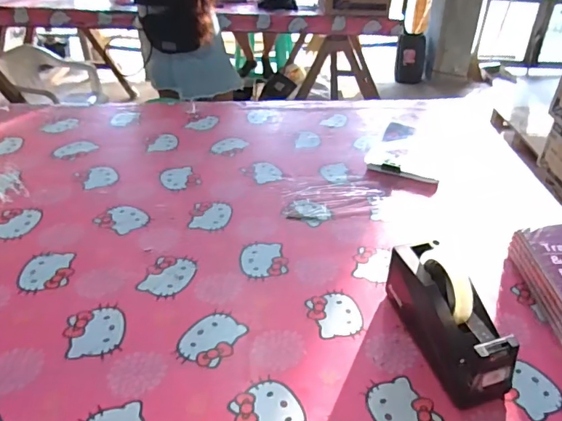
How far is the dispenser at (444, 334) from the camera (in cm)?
60.1
